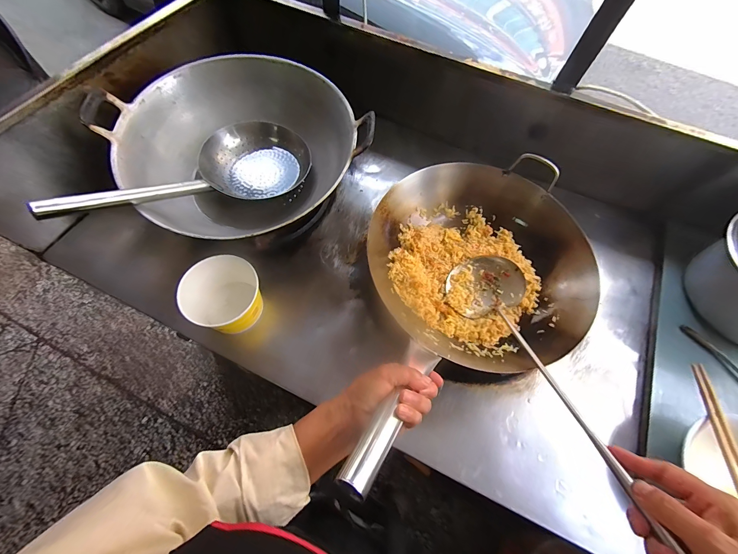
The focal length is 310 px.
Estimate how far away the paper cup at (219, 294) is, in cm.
51.2
